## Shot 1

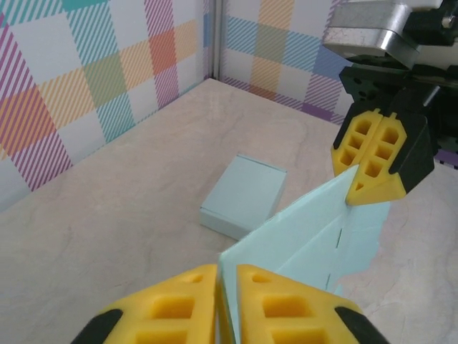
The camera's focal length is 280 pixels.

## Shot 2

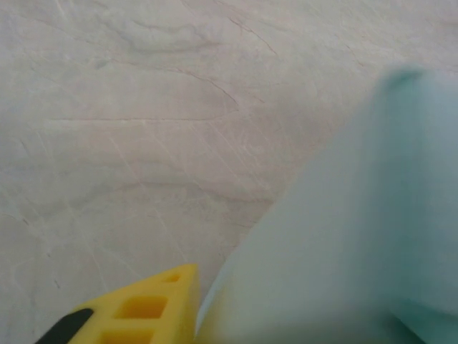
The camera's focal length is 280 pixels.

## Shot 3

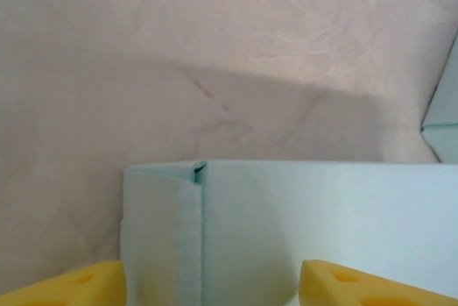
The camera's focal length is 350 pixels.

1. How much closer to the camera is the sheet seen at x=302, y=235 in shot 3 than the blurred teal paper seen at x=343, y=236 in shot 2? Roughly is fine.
5 centimetres.
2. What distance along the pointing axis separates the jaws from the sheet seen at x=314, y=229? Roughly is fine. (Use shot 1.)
7 centimetres.
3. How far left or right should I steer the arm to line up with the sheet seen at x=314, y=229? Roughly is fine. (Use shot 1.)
5 centimetres right.
